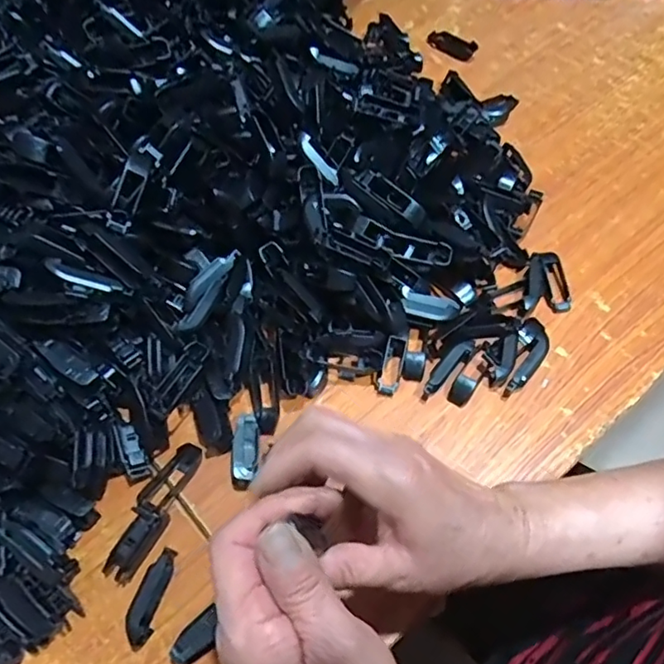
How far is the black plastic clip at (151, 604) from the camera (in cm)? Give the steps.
Opposite edges: (166, 547), (131, 649)
Physical size ≈ 6.6 cm
Apparent size = √((166 - 131)² + (649 - 547)²) = 108 px
Focal length ≈ 560 px
Depth = focal length × physical size / apparent size = 560 × 6.6 / 108 = 34.2 cm
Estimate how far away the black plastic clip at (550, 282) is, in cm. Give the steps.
Opposite edges: (553, 252), (553, 311)
Physical size ≈ 4.7 cm
Apparent size = 311 - 252 = 59 px
Depth = focal length × physical size / apparent size = 560 × 4.7 / 59 = 44.6 cm
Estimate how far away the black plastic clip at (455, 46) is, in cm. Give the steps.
Opposite edges: (427, 36), (474, 53)
Physical size ≈ 5.2 cm
Apparent size = √((474 - 427)² + (53 - 36)²) = 50 px
Depth = focal length × physical size / apparent size = 560 × 5.2 / 50 = 58.2 cm
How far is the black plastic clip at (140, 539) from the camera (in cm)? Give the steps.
Opposite edges: (159, 506), (116, 582)
Physical size ≈ 5.5 cm
Apparent size = √((159 - 116)² + (582 - 506)²) = 87 px
Depth = focal length × physical size / apparent size = 560 × 5.5 / 87 = 35.4 cm
